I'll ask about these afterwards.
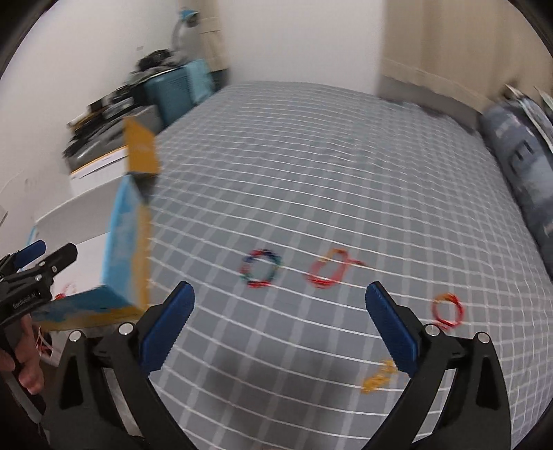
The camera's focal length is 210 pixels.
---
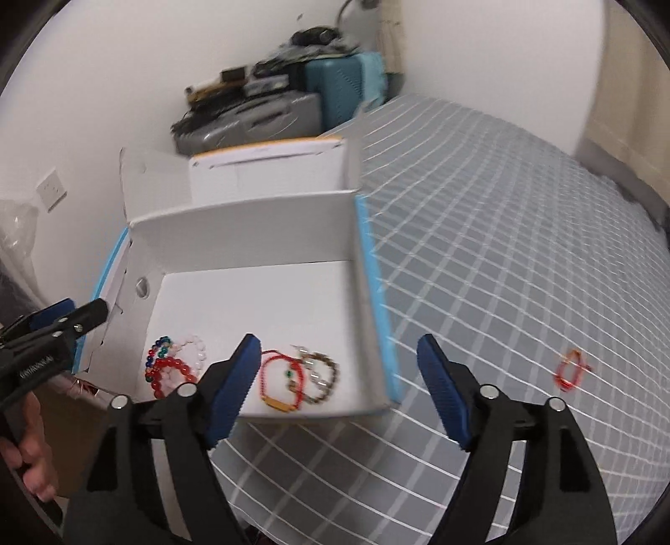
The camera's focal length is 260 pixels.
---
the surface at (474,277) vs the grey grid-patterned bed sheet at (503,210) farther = grey grid-patterned bed sheet at (503,210)
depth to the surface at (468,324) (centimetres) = 32.0
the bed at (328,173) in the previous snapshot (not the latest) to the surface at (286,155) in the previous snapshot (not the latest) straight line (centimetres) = 13.8
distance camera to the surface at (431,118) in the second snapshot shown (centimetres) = 80.3
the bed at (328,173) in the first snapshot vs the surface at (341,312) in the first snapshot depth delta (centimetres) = 23.5
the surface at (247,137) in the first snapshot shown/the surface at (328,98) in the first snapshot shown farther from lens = surface at (328,98) in the first snapshot shown
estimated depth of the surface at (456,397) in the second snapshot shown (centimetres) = 7.1
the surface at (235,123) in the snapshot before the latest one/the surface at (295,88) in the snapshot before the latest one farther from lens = surface at (295,88) in the snapshot before the latest one
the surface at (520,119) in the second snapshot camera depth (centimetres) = 74.1
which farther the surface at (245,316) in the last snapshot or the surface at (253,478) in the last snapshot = surface at (245,316) in the last snapshot
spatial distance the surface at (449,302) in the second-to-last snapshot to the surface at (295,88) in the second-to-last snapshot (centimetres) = 104.9
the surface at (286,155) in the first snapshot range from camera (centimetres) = 57.6
